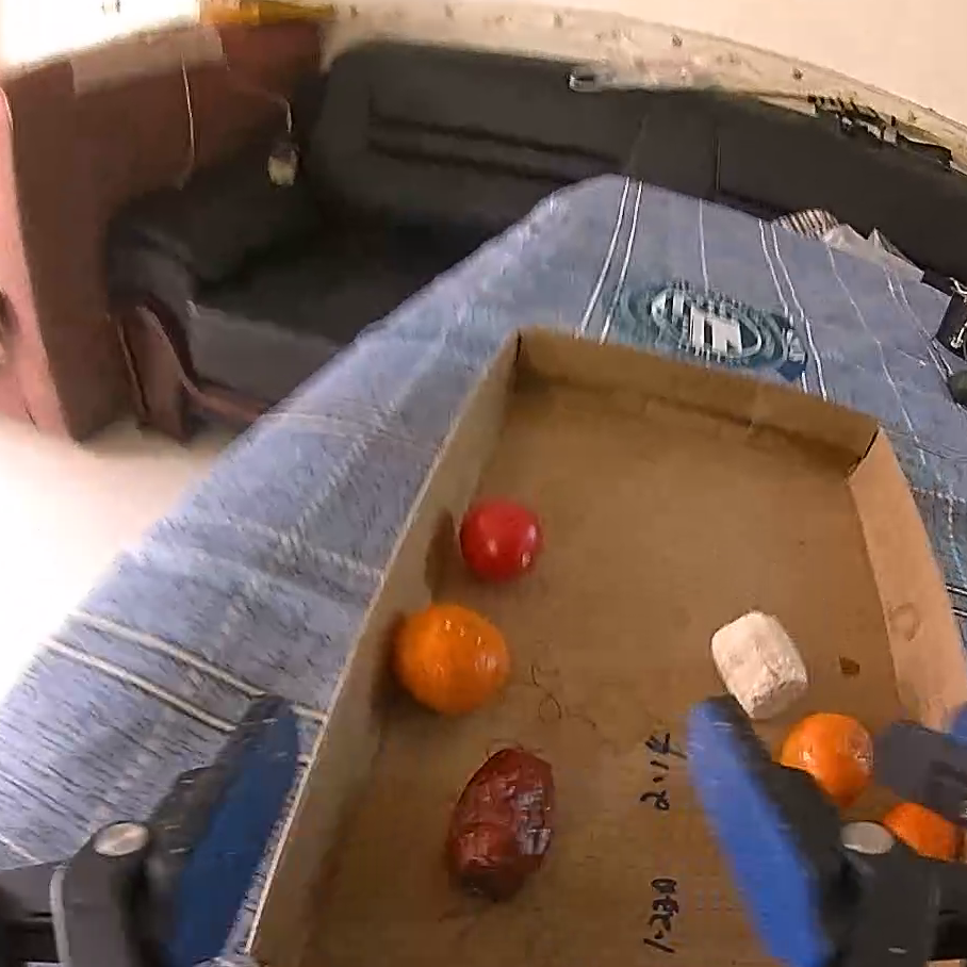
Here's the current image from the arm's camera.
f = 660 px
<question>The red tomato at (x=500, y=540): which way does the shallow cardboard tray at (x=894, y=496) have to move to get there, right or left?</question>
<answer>left</answer>
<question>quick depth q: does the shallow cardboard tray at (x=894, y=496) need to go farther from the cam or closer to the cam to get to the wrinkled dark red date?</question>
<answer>closer</answer>
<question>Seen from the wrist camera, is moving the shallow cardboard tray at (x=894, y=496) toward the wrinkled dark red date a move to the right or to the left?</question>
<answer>left</answer>
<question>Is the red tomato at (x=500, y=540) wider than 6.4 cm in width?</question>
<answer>no</answer>
